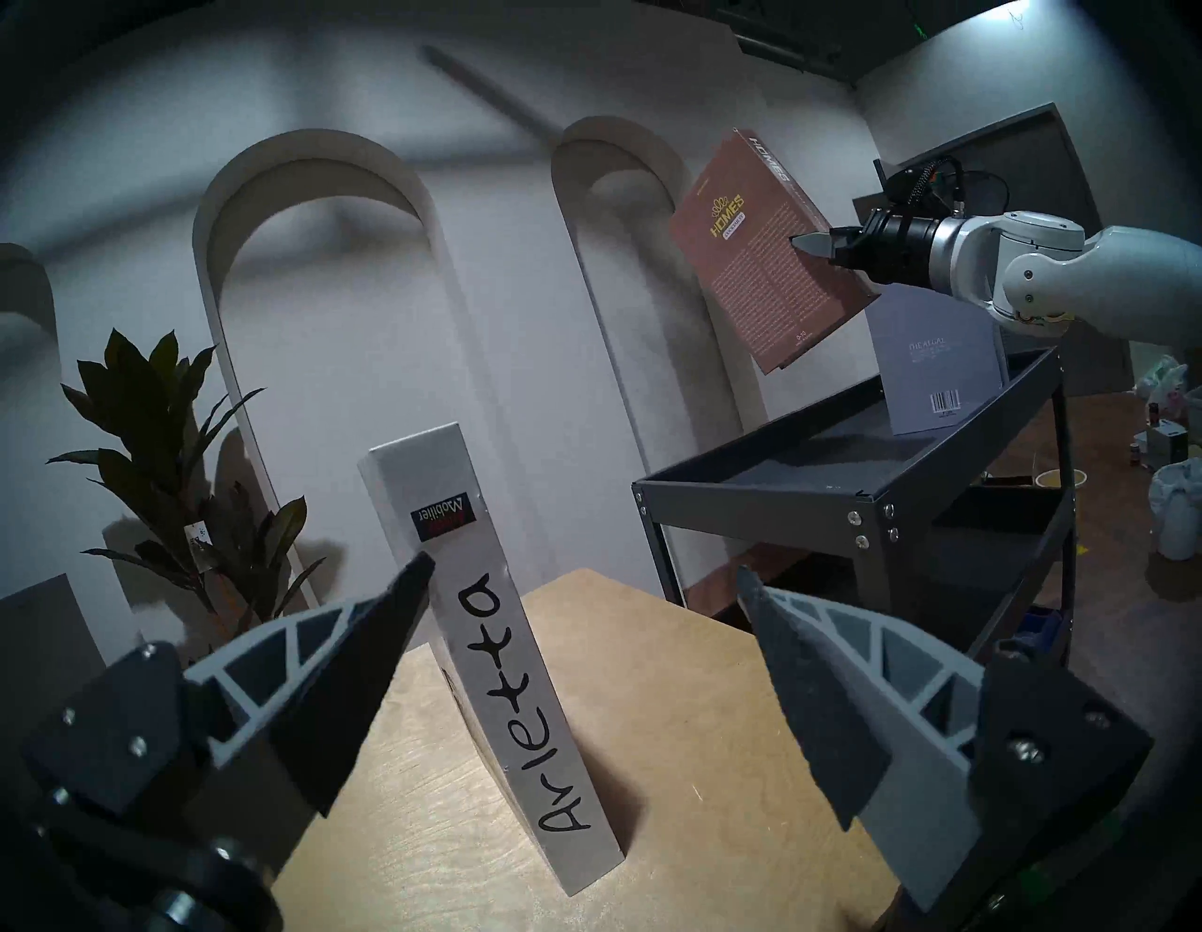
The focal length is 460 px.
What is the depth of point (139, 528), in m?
1.08
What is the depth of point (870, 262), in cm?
42.1
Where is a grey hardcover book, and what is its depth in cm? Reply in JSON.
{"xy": [941, 357], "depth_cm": 58.5}
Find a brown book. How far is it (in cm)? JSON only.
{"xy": [782, 299], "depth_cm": 55.3}
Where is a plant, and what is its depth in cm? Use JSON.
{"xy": [139, 399], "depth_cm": 88.1}
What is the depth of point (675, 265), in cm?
224.6
